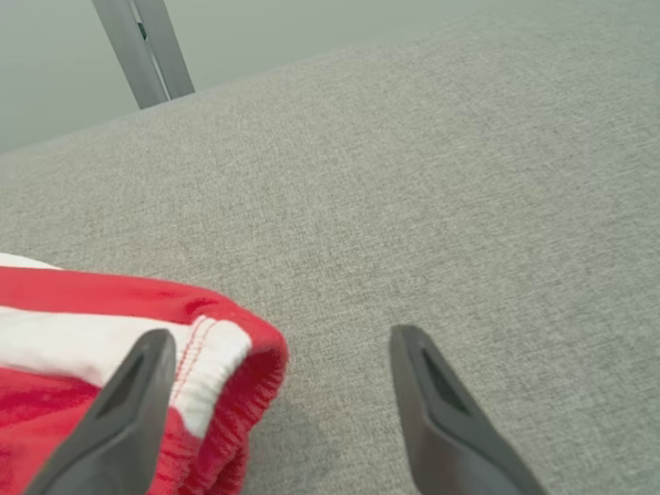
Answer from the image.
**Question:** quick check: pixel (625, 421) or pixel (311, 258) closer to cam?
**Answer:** Pixel (625, 421).

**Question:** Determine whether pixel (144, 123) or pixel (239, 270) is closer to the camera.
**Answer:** Pixel (239, 270).

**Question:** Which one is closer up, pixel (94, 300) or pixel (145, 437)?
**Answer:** Pixel (145, 437).

